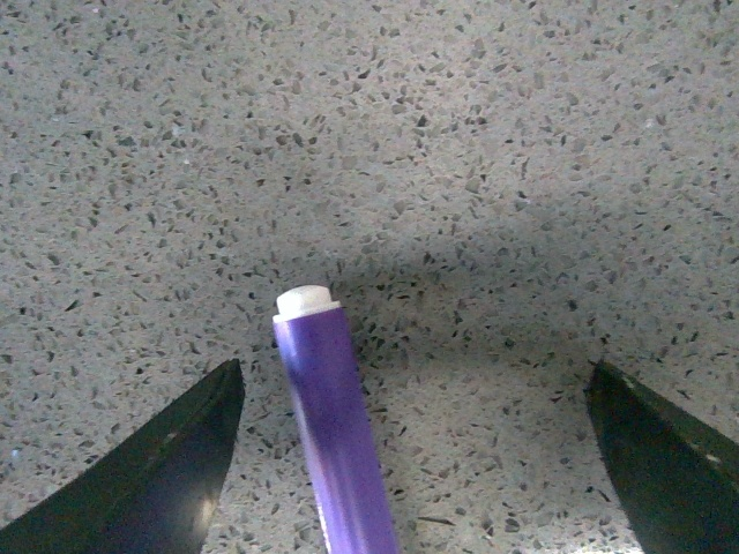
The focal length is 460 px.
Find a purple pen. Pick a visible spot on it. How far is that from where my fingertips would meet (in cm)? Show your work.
Where the fingertips would meet: at (409, 380), depth ≈ 10.2 cm
Purple pen: at (312, 326), depth ≈ 9.7 cm
Forward = object depth − fingertip depth = 9.7 − 10.2 = -0.5 cm
Right of the fingertips ≈ -2.1 cm
Down from the fingertips ≈ -1.2 cm
Total distance = √(forward² + right² + down²) = √((-0.5)² + (-2.1)² + (-1.2)²) = 2.5 cm
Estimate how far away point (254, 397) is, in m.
0.113
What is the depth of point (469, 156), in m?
0.112
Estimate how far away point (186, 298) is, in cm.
11.6
